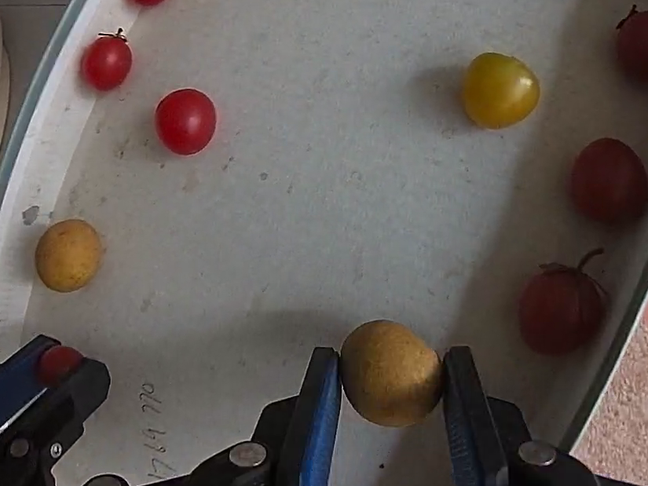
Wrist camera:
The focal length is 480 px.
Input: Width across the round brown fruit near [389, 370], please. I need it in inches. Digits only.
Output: 1
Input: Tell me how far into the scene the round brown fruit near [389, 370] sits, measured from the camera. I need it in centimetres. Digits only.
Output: 11
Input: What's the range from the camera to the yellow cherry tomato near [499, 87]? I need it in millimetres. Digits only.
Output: 123
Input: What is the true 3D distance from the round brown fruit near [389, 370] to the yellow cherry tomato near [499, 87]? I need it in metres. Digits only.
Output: 0.08
